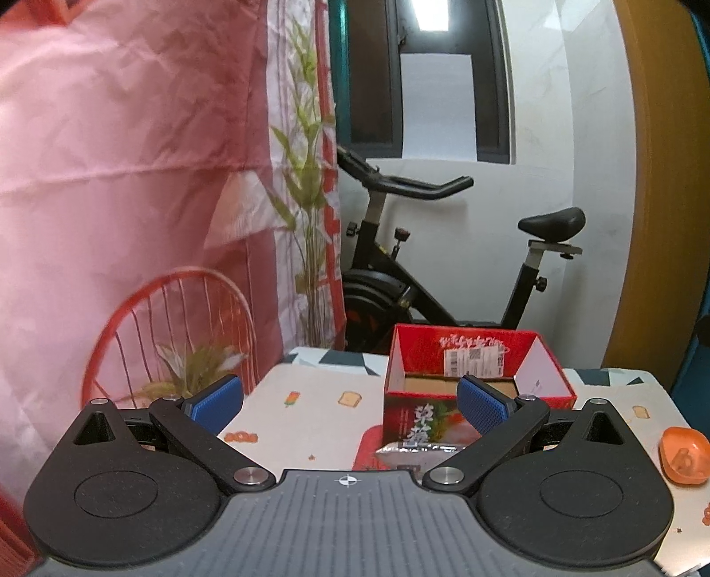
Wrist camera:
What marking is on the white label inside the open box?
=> The label has a barcode printed on it.
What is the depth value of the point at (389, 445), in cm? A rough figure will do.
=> 38 centimeters from the camera.
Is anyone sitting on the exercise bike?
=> No, nobody is sitting on the exercise bike.
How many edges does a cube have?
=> Twelve edges
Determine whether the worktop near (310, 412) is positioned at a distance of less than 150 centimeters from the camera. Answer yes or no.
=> yes
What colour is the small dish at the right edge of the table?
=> The small dish is orange.
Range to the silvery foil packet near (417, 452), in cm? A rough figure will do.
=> It's 37 centimeters away.
